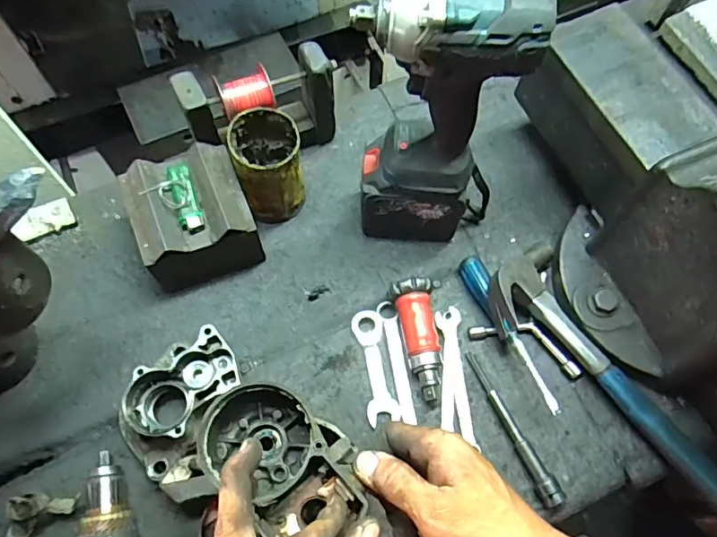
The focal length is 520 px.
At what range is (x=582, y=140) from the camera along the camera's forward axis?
0.584 meters

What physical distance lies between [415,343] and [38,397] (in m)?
0.410

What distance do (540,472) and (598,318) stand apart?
6.99 inches

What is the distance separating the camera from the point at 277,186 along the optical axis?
58.2 cm

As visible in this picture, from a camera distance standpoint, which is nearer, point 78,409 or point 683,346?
point 683,346

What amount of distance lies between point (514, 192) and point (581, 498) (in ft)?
1.230

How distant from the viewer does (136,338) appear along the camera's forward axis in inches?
22.97

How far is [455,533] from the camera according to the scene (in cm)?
27.7

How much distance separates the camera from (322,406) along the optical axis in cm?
55.4

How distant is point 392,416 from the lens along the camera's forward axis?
54.7 centimetres

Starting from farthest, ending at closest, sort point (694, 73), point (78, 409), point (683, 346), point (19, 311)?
1. point (694, 73)
2. point (78, 409)
3. point (683, 346)
4. point (19, 311)

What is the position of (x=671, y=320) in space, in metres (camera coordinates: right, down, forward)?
(0.313, 0.054, 0.512)

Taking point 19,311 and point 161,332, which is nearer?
point 19,311

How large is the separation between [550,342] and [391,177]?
253 mm

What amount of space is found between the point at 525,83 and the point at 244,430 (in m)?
0.511

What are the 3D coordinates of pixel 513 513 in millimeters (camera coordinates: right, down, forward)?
(90, 142, 286)

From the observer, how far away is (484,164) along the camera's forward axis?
70.9 centimetres

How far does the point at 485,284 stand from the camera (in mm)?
591

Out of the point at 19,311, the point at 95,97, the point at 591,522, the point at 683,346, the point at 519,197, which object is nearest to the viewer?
the point at 19,311

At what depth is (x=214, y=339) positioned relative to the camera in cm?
52.8

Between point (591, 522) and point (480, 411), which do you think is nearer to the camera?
point (480, 411)

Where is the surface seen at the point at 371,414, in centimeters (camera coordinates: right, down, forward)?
(1.5, 16.0, 54.8)

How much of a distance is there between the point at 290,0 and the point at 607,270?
3.800ft
